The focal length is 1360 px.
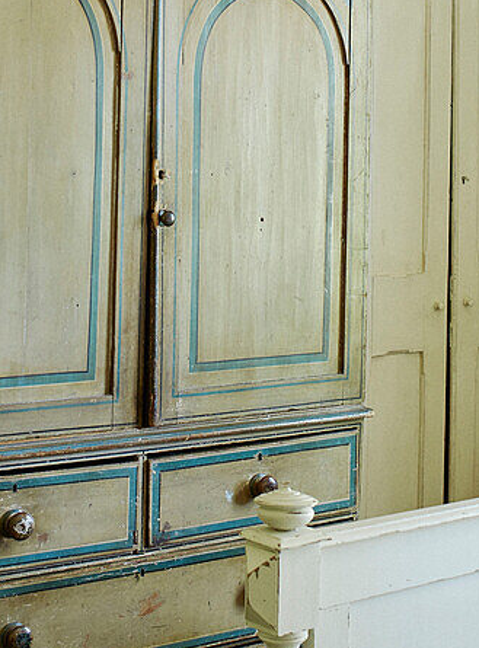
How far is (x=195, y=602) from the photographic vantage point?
289cm

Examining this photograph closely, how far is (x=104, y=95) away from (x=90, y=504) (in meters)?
0.82

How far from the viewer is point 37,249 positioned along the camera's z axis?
263 cm

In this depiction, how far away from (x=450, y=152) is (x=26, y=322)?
1.64m

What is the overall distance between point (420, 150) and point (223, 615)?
4.84ft

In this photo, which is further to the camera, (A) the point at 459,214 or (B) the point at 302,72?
(A) the point at 459,214

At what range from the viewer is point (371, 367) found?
12.2 feet

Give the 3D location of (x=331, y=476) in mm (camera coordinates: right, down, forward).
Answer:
(207, 347, 3114)

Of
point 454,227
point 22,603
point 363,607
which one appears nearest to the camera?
point 363,607

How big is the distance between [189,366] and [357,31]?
868 mm

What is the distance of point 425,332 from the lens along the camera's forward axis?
3.82 metres

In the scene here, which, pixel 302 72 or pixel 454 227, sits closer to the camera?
pixel 302 72

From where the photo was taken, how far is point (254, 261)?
2.95 meters

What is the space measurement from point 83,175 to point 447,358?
5.06 ft

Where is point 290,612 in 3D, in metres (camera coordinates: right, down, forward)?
(0.07, 0.38, 1.83)

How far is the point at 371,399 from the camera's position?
3.73 metres

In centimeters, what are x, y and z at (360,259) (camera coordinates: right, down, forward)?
(28, -15, 314)

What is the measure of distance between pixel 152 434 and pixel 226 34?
33.6 inches

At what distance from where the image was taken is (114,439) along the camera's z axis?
9.00 feet

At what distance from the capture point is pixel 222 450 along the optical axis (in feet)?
9.58

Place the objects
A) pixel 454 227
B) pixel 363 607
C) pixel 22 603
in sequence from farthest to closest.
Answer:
pixel 454 227 > pixel 22 603 > pixel 363 607

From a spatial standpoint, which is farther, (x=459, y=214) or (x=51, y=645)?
(x=459, y=214)

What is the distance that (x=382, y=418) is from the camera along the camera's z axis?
3.75 m
